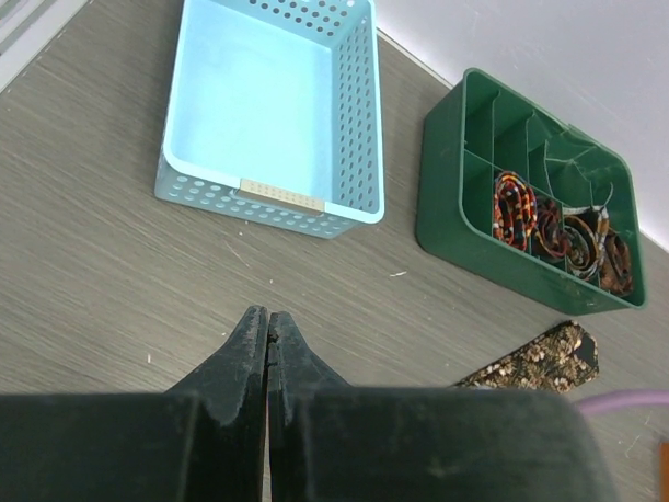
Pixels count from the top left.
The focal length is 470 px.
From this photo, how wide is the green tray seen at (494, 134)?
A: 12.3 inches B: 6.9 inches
A
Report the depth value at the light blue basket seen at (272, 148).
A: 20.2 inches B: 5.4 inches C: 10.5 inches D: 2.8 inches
A
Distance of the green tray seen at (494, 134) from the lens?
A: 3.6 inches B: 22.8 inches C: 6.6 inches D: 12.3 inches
B
